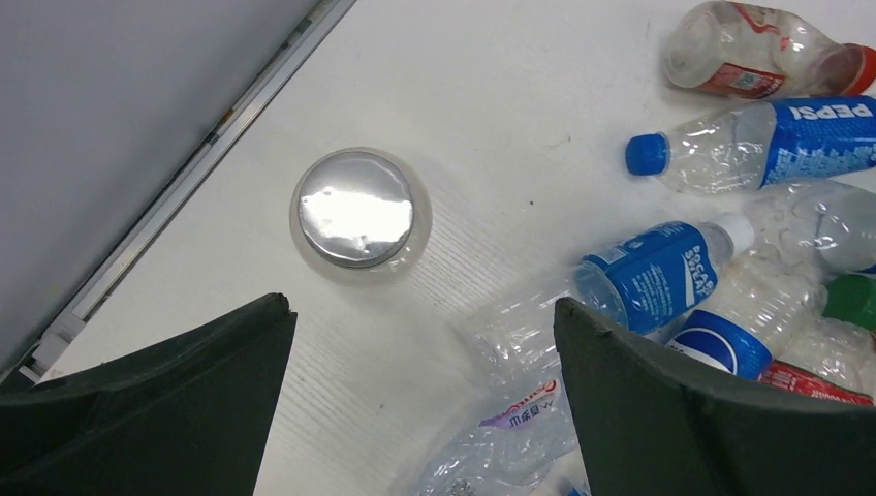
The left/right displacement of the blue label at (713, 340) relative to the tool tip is 18.6 cm to the right.
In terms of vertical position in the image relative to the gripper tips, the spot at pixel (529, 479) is further down.
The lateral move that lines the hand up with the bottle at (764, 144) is 24.1 cm to the right.
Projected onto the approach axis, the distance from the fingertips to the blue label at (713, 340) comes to 6.0 cm.
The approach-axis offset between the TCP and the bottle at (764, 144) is 18.4 cm.
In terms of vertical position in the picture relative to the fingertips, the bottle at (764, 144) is further up.
